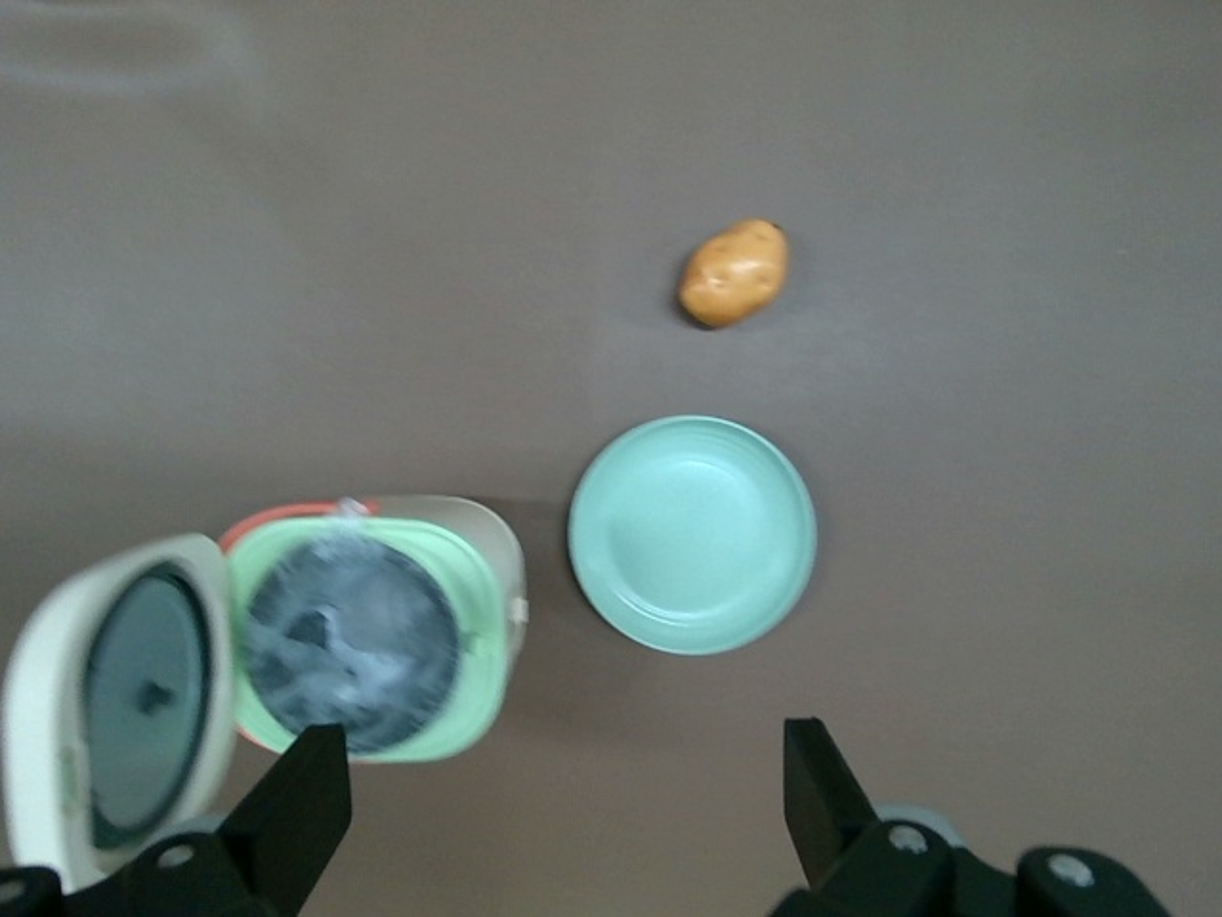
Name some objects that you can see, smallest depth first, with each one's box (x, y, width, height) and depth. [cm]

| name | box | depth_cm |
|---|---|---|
| brown potato | [678, 220, 111, 109] | 56.2 |
| light green plate | [569, 416, 248, 239] | 62.5 |

